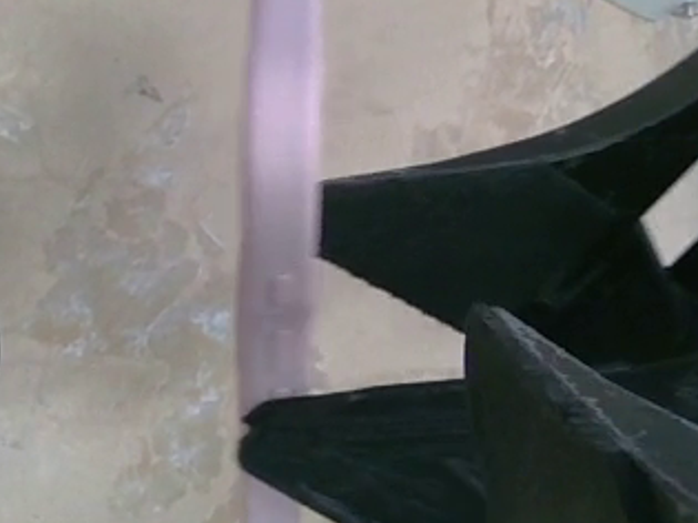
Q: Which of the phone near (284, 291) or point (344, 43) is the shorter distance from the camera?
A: the phone near (284, 291)
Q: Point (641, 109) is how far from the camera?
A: 9 inches
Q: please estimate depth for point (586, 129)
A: 9 inches
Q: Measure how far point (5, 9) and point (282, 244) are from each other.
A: 8 inches
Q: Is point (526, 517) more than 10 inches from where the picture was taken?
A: nope
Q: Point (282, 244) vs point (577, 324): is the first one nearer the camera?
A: yep
